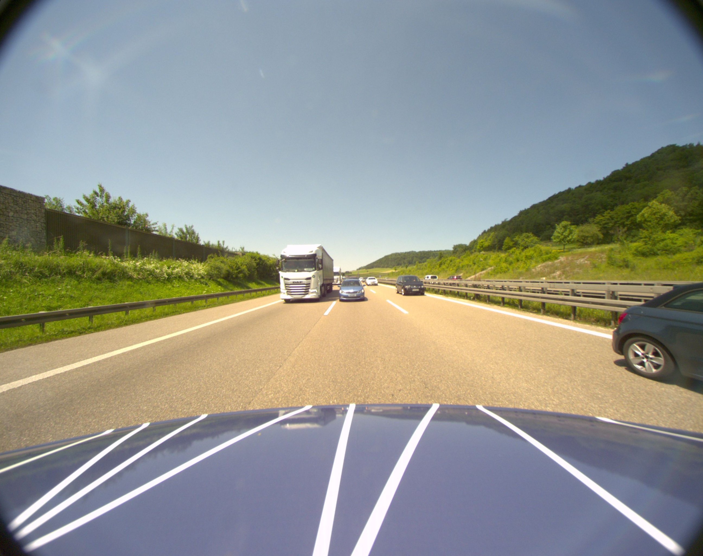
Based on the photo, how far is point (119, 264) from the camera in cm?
1460

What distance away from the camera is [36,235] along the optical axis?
40.8 ft

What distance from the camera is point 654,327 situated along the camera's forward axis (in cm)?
331

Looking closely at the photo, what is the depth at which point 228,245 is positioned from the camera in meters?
38.0

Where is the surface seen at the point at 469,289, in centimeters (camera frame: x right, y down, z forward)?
(857, 62, 1809)

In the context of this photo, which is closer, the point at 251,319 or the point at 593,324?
the point at 593,324

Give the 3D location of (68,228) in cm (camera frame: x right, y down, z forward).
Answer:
(-1627, -300, 1413)

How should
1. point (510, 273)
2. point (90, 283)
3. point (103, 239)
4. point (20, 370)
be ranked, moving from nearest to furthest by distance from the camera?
point (20, 370)
point (90, 283)
point (103, 239)
point (510, 273)

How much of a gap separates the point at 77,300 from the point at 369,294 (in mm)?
18321

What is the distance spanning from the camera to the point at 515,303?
11925 mm

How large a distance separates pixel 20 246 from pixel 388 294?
22.0 meters

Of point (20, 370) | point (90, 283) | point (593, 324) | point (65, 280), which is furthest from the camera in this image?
point (90, 283)

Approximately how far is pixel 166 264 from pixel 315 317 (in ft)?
49.3

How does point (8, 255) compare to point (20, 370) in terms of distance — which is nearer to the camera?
point (20, 370)

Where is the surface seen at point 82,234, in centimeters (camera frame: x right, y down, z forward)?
(-1628, -281, 1488)

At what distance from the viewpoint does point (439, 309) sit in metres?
12.1

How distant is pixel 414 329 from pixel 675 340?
5082 millimetres

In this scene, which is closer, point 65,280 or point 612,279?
point 65,280

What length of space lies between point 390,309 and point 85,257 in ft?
55.8

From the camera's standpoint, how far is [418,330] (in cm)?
763

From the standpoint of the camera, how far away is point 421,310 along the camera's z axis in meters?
11.7

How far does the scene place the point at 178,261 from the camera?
22.8 meters

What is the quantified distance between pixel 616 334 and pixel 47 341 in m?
12.7
